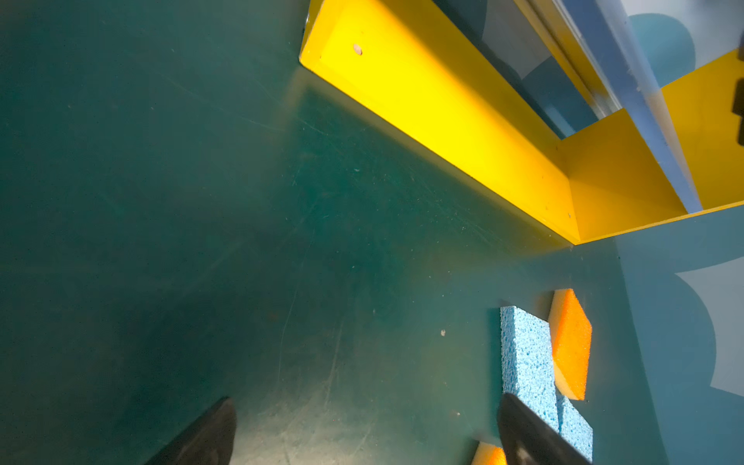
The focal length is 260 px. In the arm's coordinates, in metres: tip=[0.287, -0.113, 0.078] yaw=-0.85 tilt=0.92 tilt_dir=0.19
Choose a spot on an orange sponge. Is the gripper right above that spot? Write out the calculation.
Orange sponge: at (569, 323)
Going straight down, the gripper lands at: (297, 383)
Offset right in the picture ≈ 0.343 m
Offset up in the picture ≈ 0.038 m
Picture right, in the arm's axes = (cos(yaw), sin(yaw)) = (cos(-0.85), sin(-0.85)) = (0.660, -0.751)
Picture up, in the arm's axes = (-sin(yaw), cos(yaw)) = (0.751, 0.660)
Move = offset right · picture right + offset up · picture up = 0.343 · (0.660, -0.751) + 0.038 · (0.751, 0.660) = (0.255, -0.233) m
Goal = tip + move = (0.287, -0.113) + (0.255, -0.233) = (0.542, -0.346) m
Length of the move = √(0.255² + (-0.233)²) = 0.345 m
Lined up (within 0.02 m)? 0.345 ≥ 0.02, so no
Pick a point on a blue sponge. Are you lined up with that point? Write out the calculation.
Blue sponge: at (528, 373)
Going straight down, the gripper lands at: (297, 383)
Offset right in the picture ≈ 0.232 m
Offset up in the picture ≈ -0.010 m (as if seen from straight overhead; perspective puts the point's pixel above the landing spot)
Picture right, in the arm's axes = (cos(yaw), sin(yaw)) = (cos(-0.85), sin(-0.85)) = (0.660, -0.751)
Picture up, in the arm's axes = (-sin(yaw), cos(yaw)) = (0.751, 0.660)
Move = offset right · picture right + offset up · picture up = 0.232 · (0.660, -0.751) + (-0.010) · (0.751, 0.660) = (0.146, -0.181) m
Goal = tip + move = (0.287, -0.113) + (0.146, -0.181) = (0.433, -0.294) m
Length of the move = √(0.146² + (-0.181)²) = 0.233 m
Lined up (within 0.02 m)? 0.233 ≥ 0.02, so no
